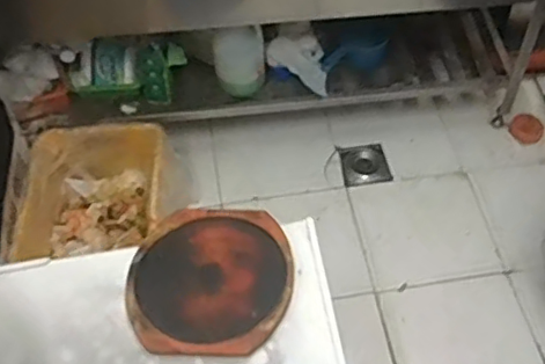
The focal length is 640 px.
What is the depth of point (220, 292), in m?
0.843
